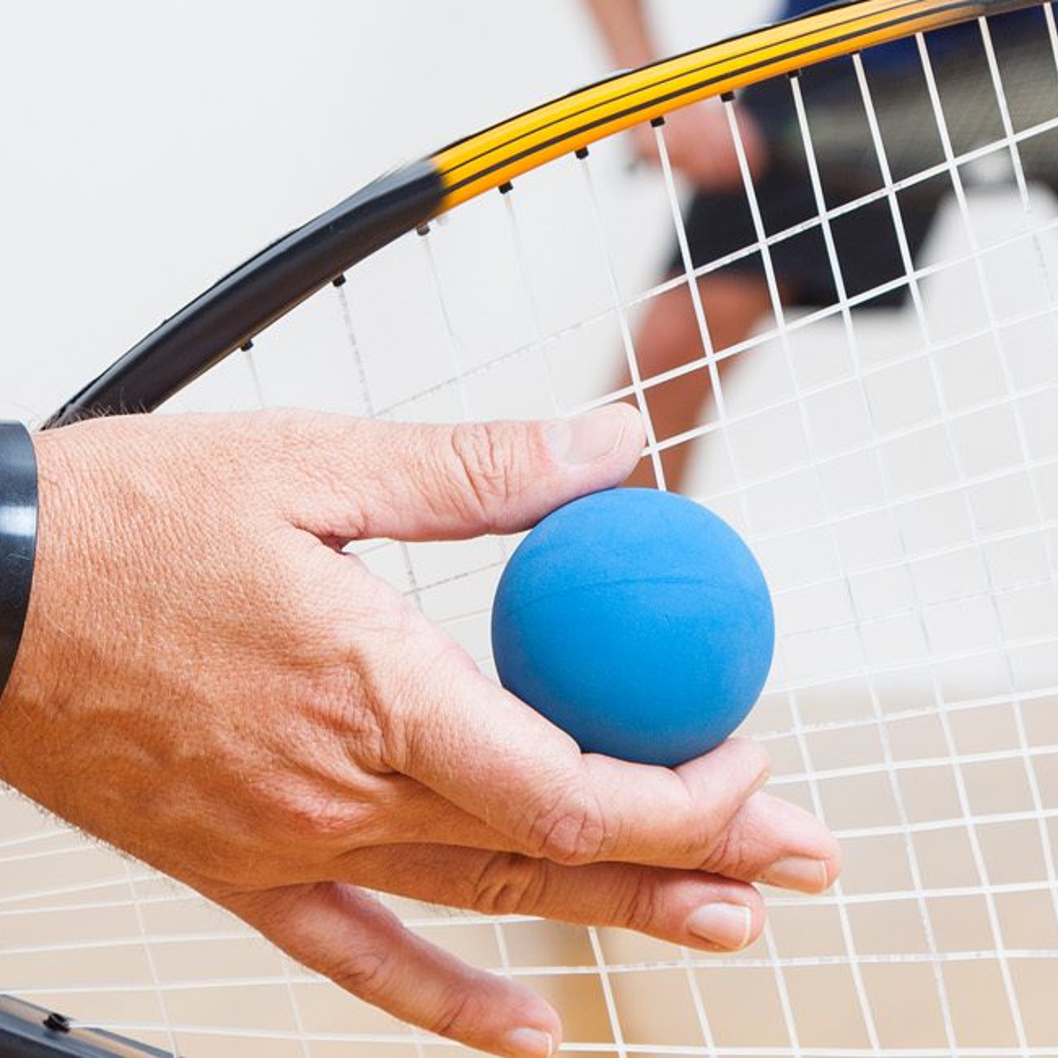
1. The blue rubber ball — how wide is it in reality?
5.8 cm
